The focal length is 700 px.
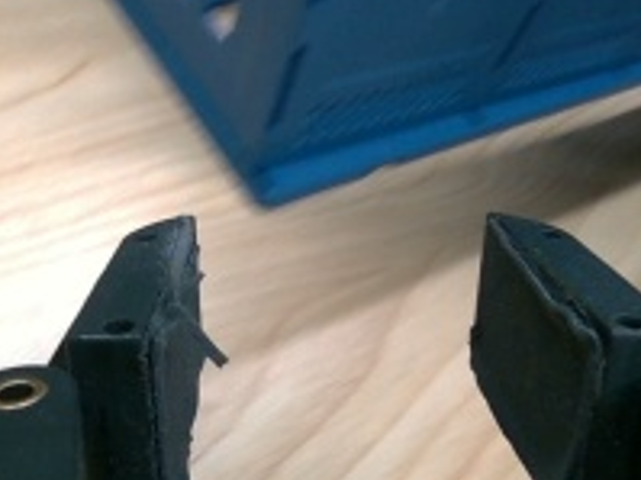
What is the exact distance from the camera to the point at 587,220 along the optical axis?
22.8cm

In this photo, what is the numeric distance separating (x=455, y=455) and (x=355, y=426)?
25mm

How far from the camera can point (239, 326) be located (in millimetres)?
164

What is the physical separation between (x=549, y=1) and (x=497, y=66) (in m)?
0.023

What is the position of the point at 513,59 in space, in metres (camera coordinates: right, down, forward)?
(0.058, -0.054, 0.217)

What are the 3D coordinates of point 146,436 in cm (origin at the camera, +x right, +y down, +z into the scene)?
(-2.0, 2.2, 7.7)

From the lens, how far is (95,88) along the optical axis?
19.3cm

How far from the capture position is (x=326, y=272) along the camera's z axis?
0.181 m

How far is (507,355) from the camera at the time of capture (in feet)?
0.325

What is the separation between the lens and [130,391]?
0.075 m

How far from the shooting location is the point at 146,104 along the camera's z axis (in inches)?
7.70

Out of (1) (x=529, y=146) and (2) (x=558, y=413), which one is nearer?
(2) (x=558, y=413)

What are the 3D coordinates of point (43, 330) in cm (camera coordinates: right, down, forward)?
(-6.0, 2.0, 14.8)

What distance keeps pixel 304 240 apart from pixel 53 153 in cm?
6.8

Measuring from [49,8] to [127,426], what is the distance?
0.550 feet

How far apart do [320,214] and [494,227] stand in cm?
9.1

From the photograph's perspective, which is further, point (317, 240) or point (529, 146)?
point (529, 146)

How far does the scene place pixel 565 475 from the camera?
0.266ft

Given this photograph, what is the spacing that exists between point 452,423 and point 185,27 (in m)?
0.124

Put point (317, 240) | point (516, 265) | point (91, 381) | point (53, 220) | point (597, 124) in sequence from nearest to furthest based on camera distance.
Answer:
point (91, 381), point (516, 265), point (53, 220), point (317, 240), point (597, 124)

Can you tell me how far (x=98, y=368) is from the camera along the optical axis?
7.5 cm

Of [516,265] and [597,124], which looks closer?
[516,265]

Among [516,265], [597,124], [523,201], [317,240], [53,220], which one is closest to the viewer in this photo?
[516,265]
